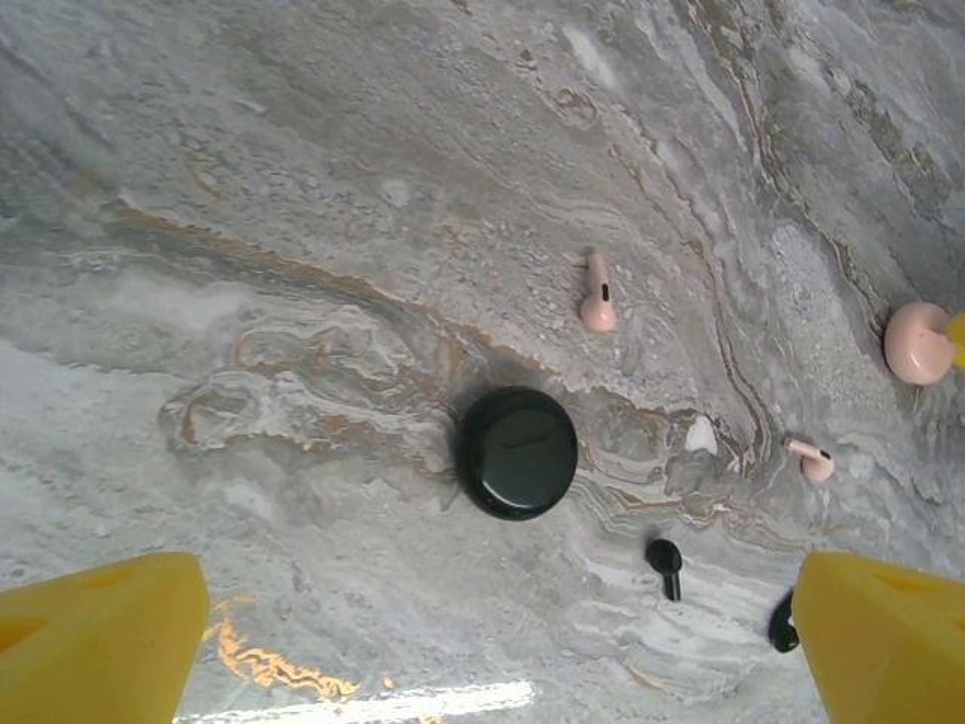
> Relative position in the image: is the pink earbud near 816,466 right or left of the seated earbud near 665,558?
right
> Toward the lid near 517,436: does the pink earbud near 816,466 go closer to the camera or farther from the camera?
closer
> In this photo, which way must the seated earbud near 665,558 travel vertically to reach the lid: up or down?
up
> In the frame, is the lid to the right or to the left of the seated earbud near 665,558?
left
> Quick check: is the lid too wide for fingers that open to 8 cm? Answer yes or no.
no
